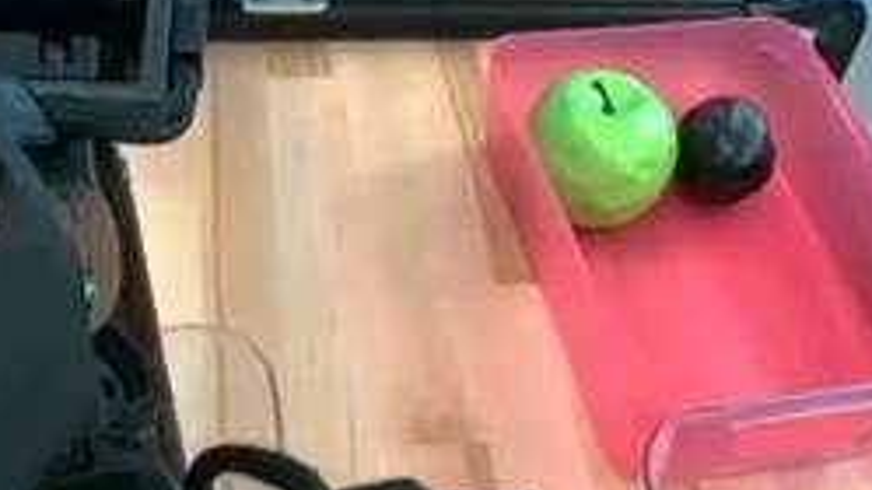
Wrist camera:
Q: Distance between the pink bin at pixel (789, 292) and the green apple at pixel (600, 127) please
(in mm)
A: 139 mm.
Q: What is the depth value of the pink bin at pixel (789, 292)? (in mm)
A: 605 mm.
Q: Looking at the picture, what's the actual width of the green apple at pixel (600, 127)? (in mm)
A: 71 mm.
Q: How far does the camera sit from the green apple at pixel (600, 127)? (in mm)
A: 568 mm.
